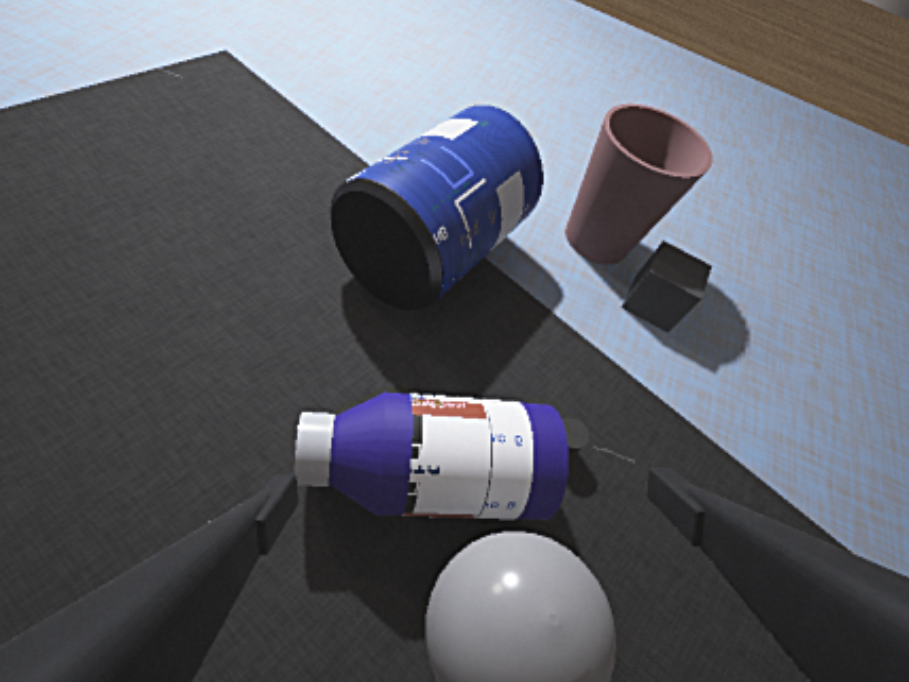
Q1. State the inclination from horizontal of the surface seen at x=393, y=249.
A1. 90 degrees.

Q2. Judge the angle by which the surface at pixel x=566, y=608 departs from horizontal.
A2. 10 degrees.

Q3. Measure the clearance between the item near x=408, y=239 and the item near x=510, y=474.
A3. 58 millimetres.

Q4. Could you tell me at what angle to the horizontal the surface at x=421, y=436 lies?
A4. 6 degrees.

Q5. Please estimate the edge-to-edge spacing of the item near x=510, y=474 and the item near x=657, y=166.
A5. 145 millimetres.

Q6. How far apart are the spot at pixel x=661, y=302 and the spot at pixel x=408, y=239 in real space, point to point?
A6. 169 millimetres.

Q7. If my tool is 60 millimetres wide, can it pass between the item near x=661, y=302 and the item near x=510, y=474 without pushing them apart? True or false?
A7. True.

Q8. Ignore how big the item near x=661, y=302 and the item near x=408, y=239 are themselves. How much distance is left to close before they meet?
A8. 79 millimetres.

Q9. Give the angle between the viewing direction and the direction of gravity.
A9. 38 degrees.

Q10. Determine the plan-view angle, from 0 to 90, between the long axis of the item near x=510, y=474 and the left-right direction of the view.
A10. 2 degrees.

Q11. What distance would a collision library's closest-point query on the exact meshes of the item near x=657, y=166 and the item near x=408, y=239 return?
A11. 33 millimetres.

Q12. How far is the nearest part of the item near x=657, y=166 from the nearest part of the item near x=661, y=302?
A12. 11 millimetres.

